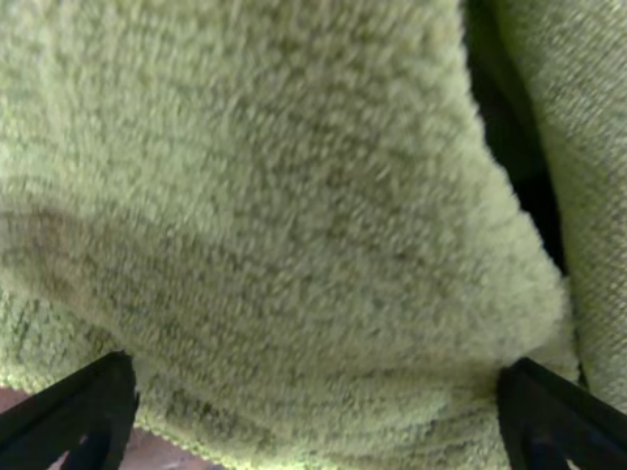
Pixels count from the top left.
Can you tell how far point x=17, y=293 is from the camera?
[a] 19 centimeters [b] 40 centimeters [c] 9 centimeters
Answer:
c
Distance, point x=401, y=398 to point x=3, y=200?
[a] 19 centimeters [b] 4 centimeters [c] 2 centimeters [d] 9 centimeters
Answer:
d
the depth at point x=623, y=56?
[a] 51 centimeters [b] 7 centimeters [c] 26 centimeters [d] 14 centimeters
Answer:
b
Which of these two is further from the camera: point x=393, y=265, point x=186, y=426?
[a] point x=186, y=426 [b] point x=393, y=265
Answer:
a
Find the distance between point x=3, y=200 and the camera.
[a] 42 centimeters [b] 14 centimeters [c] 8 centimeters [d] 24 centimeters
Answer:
c
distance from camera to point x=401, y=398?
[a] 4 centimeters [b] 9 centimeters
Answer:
b
